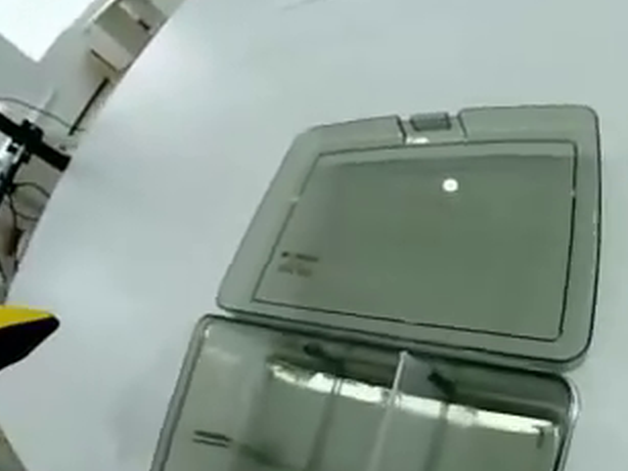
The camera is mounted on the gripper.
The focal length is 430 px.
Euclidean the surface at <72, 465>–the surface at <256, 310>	245 millimetres
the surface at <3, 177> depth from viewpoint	630 millimetres
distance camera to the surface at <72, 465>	281 millimetres
